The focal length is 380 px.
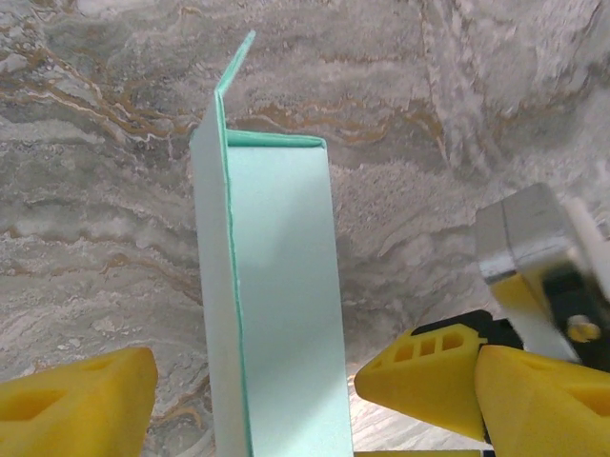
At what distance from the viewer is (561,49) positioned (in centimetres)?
28.0

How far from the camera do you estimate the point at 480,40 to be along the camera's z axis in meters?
0.262

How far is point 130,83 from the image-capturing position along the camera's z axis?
204 millimetres

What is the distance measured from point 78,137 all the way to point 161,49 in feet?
0.219

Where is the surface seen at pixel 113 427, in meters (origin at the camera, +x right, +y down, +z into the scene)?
(-0.040, 0.040, 0.075)

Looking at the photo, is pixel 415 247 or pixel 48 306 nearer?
pixel 48 306

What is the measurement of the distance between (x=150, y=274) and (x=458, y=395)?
164mm

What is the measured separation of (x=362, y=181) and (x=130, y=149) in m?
0.135

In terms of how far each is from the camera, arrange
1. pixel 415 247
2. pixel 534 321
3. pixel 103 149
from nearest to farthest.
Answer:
1. pixel 534 321
2. pixel 103 149
3. pixel 415 247

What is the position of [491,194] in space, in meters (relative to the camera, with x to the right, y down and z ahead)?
(0.125, -0.024, 0.257)

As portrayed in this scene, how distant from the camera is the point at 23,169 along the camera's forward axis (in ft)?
0.621

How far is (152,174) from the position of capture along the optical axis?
0.204 metres

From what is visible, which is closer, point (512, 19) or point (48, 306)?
point (48, 306)

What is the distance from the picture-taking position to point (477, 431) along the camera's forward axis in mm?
169

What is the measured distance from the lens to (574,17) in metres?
0.285

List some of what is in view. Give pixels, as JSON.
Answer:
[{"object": "paper box", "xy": [276, 286]}]

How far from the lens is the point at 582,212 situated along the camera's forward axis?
93 mm

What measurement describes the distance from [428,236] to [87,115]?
0.694ft
